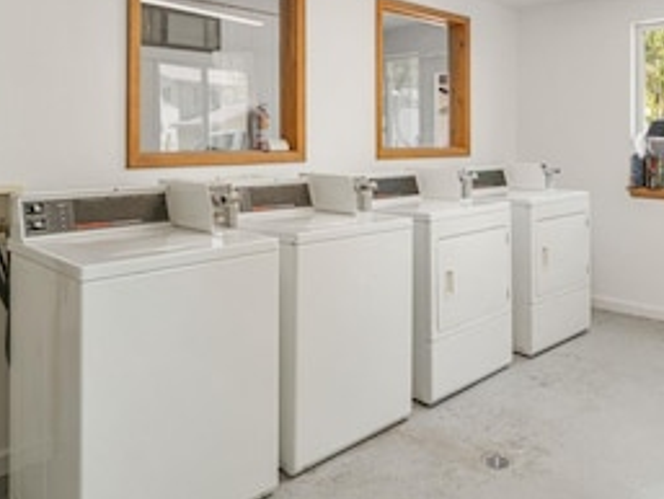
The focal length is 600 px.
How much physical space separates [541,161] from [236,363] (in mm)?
3387

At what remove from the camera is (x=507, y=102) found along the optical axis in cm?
475

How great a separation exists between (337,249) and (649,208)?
9.16 ft

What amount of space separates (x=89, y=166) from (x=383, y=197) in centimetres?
164

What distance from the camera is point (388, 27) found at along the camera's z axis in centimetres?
602

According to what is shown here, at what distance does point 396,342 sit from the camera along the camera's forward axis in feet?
9.30

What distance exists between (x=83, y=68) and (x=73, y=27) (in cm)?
18

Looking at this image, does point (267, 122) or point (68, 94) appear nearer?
point (68, 94)

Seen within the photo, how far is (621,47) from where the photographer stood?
13.3 ft

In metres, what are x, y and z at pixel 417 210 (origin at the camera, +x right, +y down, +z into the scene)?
(0.48, -0.23, 3.17)

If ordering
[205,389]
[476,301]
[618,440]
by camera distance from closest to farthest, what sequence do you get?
[205,389]
[618,440]
[476,301]

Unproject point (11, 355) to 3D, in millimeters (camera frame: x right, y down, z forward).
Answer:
(-1117, 339, 2462)

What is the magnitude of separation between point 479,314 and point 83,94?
2212 millimetres

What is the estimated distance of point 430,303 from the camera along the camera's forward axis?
9.98ft

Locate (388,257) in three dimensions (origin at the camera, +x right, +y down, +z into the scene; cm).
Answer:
(28, 1, 274)

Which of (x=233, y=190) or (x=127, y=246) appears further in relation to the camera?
(x=233, y=190)

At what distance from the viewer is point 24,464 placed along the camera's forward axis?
7.87ft

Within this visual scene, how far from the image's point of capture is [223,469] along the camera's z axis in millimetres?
2292

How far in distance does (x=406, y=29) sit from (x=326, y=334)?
4.29 meters

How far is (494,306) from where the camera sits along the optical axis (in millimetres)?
3368

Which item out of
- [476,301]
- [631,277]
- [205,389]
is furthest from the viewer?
[631,277]

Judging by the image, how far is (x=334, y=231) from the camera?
2.53m

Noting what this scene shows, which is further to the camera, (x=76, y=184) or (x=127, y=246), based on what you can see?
(x=76, y=184)
